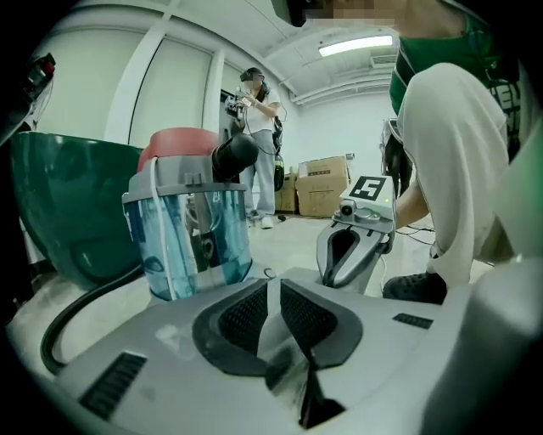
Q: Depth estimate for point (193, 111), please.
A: 1079 millimeters
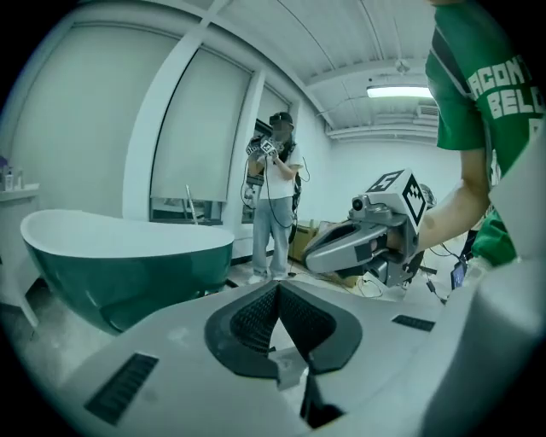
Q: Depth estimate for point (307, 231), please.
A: 1576 millimeters
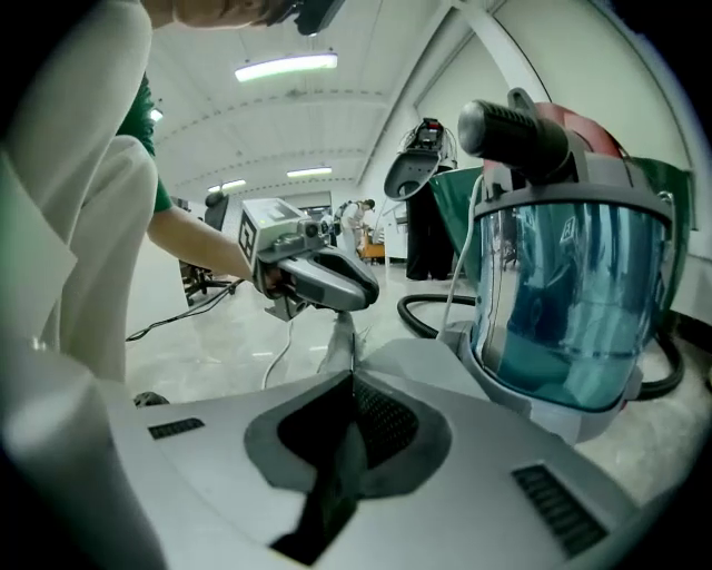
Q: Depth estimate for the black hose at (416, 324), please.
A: 481 millimeters
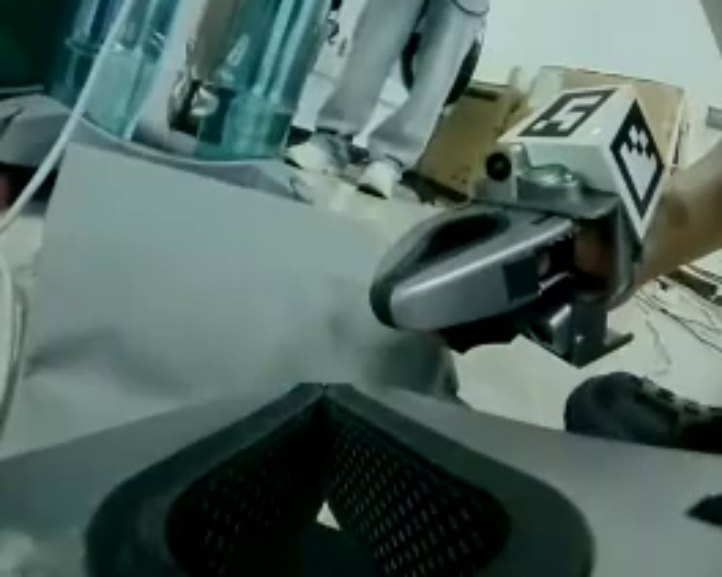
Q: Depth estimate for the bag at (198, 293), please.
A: 223 millimeters
